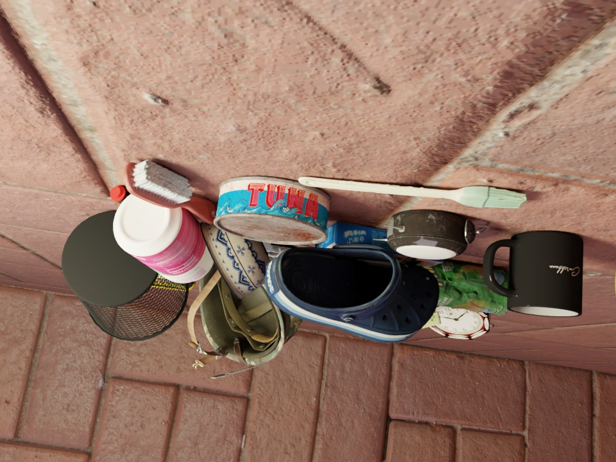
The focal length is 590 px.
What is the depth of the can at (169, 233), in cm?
77.0
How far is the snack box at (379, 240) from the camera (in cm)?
80.0
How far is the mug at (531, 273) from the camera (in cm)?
68.7
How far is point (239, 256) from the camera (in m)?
0.745
